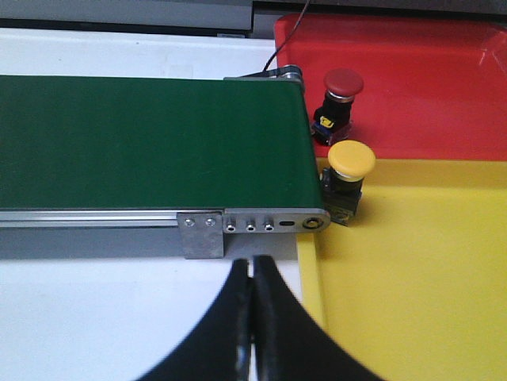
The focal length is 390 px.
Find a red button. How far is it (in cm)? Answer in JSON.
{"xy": [344, 82], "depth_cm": 37.0}
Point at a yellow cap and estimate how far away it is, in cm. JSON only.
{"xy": [351, 158], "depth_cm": 31.1}
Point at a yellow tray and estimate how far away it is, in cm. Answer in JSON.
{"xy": [405, 285], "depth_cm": 32.8}
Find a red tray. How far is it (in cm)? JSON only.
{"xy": [432, 102], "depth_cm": 48.2}
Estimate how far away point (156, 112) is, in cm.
34.2
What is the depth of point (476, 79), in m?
0.516
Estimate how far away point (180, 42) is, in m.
0.535
